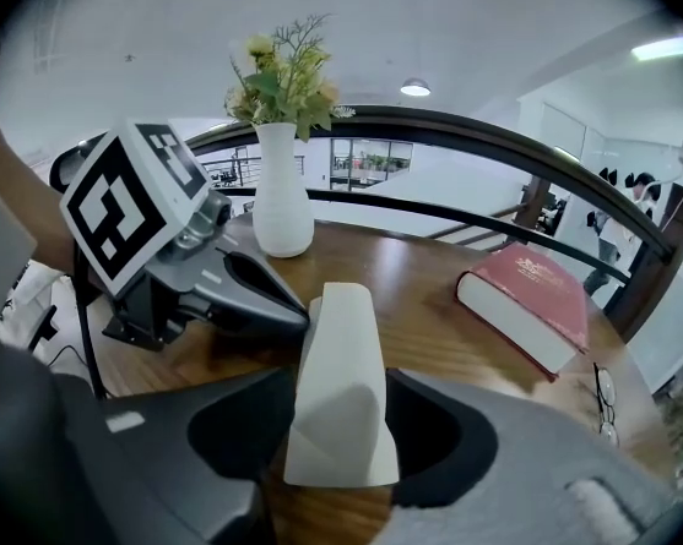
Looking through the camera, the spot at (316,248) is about 34 centimetres away.
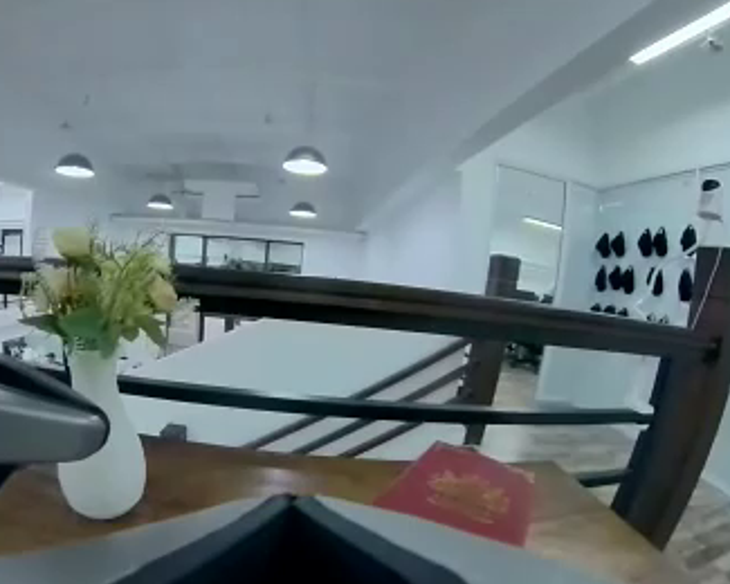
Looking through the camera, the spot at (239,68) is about 313 centimetres away.
